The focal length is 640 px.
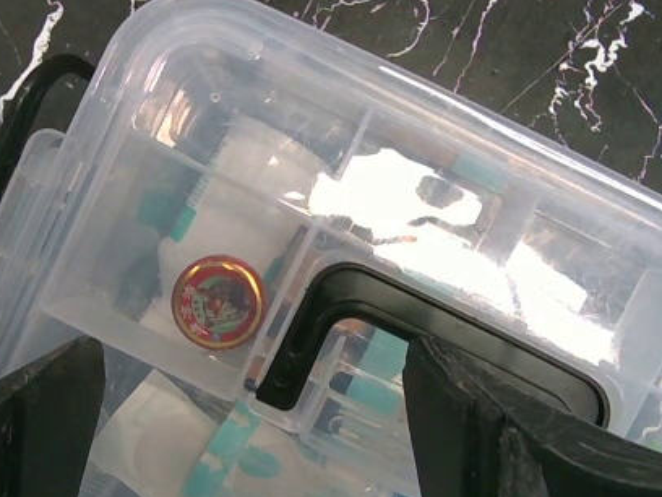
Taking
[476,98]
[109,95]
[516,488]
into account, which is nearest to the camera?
[516,488]

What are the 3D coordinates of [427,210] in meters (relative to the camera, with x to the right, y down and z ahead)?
(0.022, -0.009, 0.153)

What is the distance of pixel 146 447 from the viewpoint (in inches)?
6.57

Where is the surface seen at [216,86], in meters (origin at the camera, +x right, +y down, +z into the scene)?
(-0.027, -0.038, 0.151)

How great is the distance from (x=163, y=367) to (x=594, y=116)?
0.719ft

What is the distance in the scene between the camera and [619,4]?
28.6 centimetres

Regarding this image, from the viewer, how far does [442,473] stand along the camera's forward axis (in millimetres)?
116

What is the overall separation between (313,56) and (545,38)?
0.171 meters

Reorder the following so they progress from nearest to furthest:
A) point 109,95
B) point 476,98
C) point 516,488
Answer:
point 516,488 < point 109,95 < point 476,98

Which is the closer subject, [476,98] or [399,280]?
[399,280]

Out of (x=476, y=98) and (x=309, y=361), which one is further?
(x=476, y=98)

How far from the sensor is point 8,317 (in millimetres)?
153

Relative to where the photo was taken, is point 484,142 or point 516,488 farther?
point 484,142

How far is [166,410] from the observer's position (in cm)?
17.1

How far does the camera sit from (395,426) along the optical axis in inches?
6.04

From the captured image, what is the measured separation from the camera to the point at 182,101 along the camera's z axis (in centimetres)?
15.1

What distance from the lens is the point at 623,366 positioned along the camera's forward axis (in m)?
0.155

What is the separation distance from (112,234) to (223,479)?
0.230 feet

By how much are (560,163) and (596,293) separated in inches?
1.25

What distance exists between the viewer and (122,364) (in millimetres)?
170

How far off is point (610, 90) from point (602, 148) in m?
0.025

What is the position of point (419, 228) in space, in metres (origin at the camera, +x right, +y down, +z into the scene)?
(0.021, -0.005, 0.153)

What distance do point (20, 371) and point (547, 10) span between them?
10.23 inches
